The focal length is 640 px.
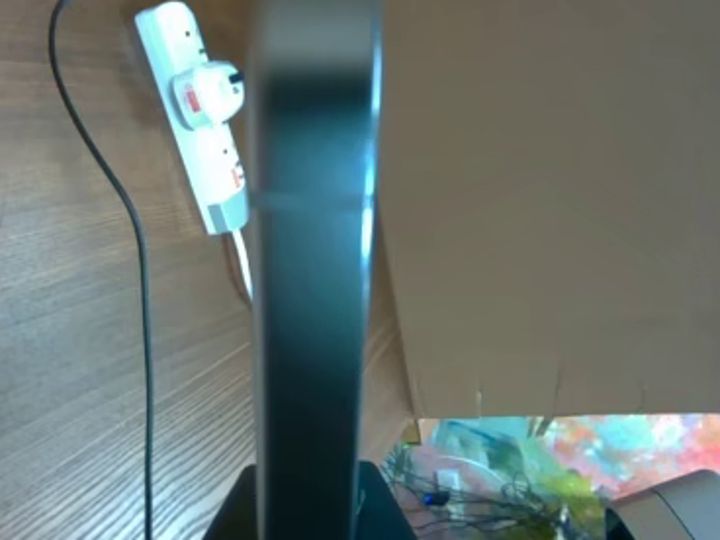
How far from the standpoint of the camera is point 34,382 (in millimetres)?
402

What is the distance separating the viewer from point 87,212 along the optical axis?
0.458 meters

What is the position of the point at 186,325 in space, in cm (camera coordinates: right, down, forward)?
(-15.4, 4.9, 55.1)

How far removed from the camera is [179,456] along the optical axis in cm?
52.4

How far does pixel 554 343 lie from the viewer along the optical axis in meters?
0.940

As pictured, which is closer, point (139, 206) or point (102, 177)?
point (102, 177)

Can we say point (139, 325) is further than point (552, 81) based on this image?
No

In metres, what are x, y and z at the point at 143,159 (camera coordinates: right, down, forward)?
(-0.182, -0.093, 0.520)

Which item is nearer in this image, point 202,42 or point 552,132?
point 202,42

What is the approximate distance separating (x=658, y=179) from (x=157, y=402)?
0.675 meters

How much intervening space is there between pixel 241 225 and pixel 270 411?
1.844 feet

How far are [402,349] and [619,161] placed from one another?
1.380 ft

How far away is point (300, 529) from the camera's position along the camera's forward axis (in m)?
0.059

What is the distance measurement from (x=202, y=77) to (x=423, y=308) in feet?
1.891

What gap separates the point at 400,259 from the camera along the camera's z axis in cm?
99.2

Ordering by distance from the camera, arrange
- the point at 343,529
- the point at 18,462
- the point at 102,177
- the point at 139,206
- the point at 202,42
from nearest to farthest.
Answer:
the point at 343,529 → the point at 18,462 → the point at 102,177 → the point at 139,206 → the point at 202,42

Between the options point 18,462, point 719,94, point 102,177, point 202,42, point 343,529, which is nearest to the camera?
point 343,529

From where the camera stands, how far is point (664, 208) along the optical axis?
0.844m

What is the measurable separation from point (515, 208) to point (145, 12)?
0.568m

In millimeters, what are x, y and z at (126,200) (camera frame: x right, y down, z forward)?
(-186, -55, 492)

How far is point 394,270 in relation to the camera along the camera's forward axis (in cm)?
100.1

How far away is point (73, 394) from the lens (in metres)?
0.430

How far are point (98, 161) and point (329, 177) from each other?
0.473 m
